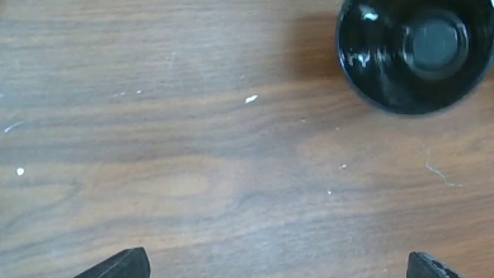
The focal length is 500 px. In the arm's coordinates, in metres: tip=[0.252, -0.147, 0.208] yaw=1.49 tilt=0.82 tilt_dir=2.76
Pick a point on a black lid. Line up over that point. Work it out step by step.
Black lid: pixel (417, 42)
Where the gripper would land: (196, 196)
Gap right in the picture ≈ 0.113 m
Gap up in the picture ≈ 0.094 m
Picture right, in the arm's axes = (cos(yaw), sin(yaw)) = (cos(1.49), sin(1.49)) = (0.081, 0.997)
Picture up, in the arm's axes = (-sin(yaw), cos(yaw)) = (-0.997, 0.081)
Move = gap right * picture right + gap up * picture up = 0.113 * (0.081, 0.997) + 0.094 * (-0.997, 0.081) = (-0.085, 0.120) m
Target = tip + move = (0.252, -0.147) + (-0.085, 0.120) = (0.167, -0.027) m
Length of the move = sqrt((-0.085)^2 + 0.120^2) = 0.147 m
Lined up already (within 0.02 m)? 0.147 >= 0.02, so no
